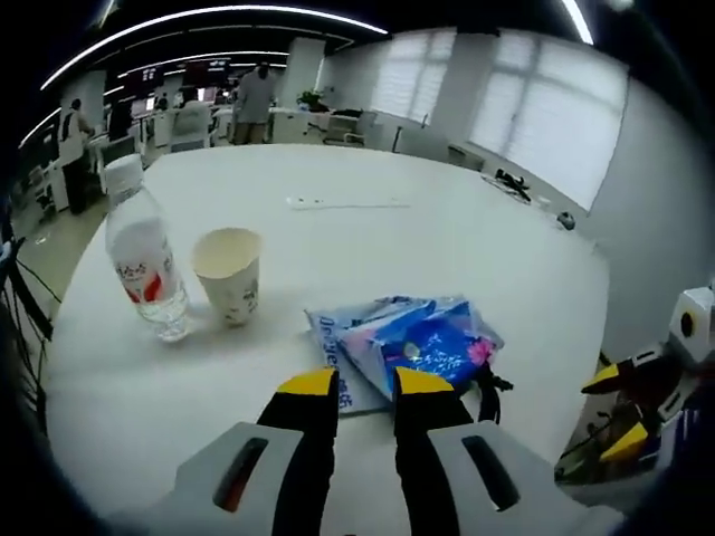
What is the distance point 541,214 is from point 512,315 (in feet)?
3.882

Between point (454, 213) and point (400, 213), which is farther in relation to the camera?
point (454, 213)

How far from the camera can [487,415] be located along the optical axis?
17.9 cm

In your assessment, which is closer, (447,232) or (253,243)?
(253,243)

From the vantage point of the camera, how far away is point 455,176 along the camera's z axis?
1.033 m

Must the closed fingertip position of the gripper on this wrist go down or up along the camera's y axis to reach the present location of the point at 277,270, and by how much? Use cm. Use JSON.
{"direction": "up", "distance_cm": 4.6}

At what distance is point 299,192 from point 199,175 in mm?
309

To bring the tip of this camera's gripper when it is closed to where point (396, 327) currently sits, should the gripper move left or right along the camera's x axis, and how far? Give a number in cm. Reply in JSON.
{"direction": "right", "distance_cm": 3.4}

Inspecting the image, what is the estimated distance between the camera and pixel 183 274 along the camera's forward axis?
0.248 m

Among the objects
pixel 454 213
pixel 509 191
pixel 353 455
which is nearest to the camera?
pixel 353 455

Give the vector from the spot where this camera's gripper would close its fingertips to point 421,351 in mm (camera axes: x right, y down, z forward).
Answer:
(54, 26, 78)

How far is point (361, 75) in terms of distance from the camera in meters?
3.848

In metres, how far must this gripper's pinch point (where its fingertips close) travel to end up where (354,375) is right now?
0.095

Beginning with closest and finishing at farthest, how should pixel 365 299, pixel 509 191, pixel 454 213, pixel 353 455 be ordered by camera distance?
pixel 353 455 → pixel 365 299 → pixel 454 213 → pixel 509 191

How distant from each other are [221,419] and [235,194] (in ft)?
1.435

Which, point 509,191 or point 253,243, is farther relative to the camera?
point 509,191

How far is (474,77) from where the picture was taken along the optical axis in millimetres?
2070

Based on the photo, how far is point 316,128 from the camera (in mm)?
3056

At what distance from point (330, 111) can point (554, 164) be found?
2965mm

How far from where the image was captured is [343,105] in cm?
454.6

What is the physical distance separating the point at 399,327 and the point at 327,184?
44.1 cm

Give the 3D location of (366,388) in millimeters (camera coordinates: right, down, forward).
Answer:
(2, 111, 198)

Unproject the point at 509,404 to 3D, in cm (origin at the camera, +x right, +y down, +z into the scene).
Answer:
(17.0, 16.2, 20.6)

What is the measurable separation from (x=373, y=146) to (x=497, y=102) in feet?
5.809

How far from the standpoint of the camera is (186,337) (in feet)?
0.615

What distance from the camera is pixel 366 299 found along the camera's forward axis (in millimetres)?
294

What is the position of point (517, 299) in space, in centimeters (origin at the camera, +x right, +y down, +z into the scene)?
(28.0, 6.0, 36.8)
